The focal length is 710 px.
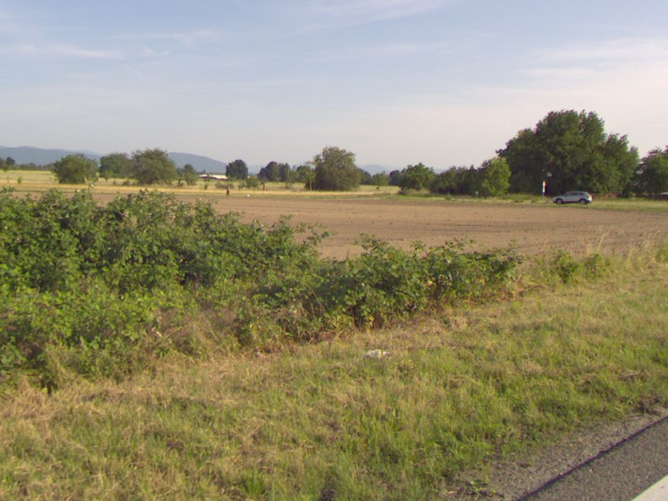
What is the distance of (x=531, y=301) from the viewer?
35.8 ft

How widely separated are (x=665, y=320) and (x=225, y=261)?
668cm

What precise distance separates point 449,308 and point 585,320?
2.29 metres

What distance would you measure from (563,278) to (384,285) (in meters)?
4.99

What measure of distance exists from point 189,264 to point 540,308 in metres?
5.76

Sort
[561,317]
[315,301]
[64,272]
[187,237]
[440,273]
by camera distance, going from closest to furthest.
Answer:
[561,317], [315,301], [64,272], [440,273], [187,237]

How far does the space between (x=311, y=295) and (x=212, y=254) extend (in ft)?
11.9

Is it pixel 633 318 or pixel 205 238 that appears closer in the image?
pixel 633 318

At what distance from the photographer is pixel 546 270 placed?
47.9 feet

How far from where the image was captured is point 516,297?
12384 mm

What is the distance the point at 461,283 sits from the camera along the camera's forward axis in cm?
1123

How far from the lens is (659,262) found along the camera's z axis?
727 inches

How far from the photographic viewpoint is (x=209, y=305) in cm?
974

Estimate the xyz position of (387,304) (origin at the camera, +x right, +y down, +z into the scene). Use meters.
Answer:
(0.73, 0.73, 10.53)

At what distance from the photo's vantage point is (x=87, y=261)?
37.9 feet

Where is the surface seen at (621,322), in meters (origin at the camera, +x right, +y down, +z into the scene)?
(3.23, 0.77, 8.89)

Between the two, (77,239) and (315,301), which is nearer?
(315,301)

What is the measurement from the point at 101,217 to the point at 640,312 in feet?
29.7

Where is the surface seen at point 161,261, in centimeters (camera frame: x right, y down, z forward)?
(-323, 22, 1298)

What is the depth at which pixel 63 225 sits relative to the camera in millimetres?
12651

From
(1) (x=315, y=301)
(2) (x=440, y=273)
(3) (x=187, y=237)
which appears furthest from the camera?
(3) (x=187, y=237)

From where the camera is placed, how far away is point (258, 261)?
13.7m

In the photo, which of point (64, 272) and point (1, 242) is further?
point (1, 242)
